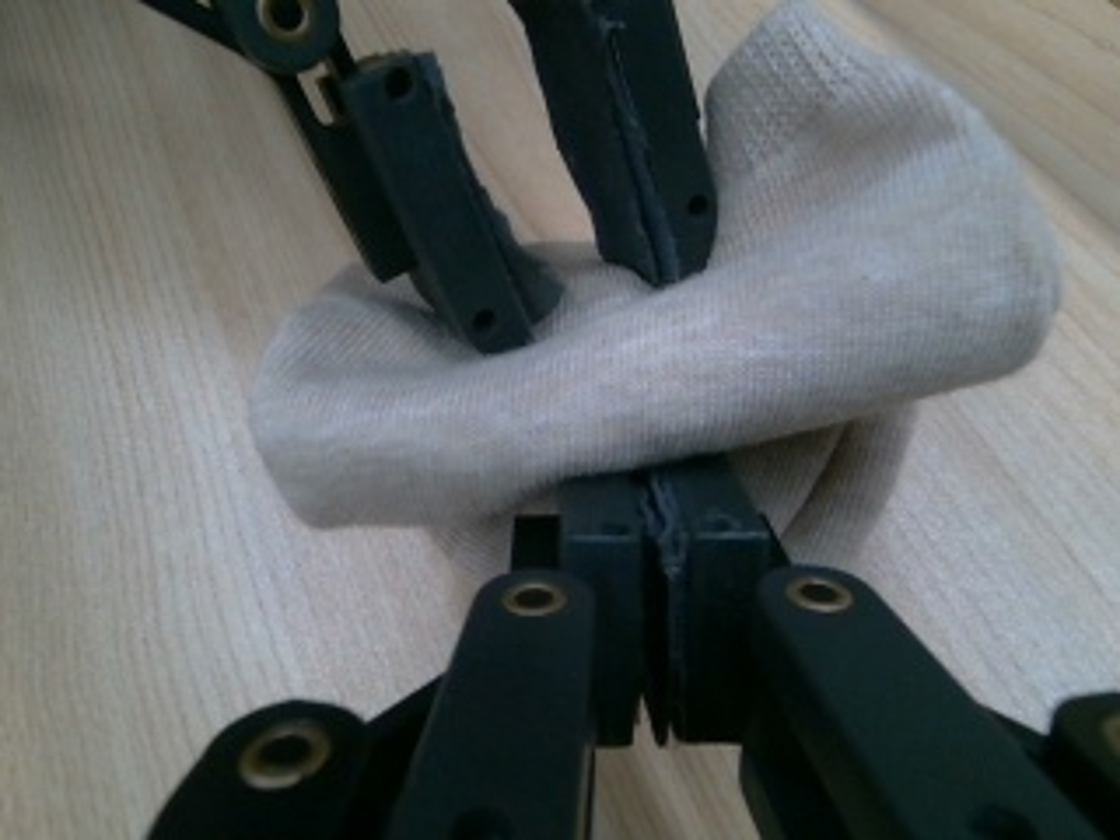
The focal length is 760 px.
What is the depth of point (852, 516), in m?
0.105
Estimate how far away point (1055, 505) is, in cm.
11.1
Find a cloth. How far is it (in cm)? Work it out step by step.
Location: (869, 302)
Opposite edges: (412, 524), (1010, 161)
Span in the image = √((1010 - 412)² + (524 - 161)²) = 700 px
Physical span ≈ 7.0 cm
Distance = focal length · physical span / span in the image = 760 · 7.0 / 700 = 7.6 cm
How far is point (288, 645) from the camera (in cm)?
11.3
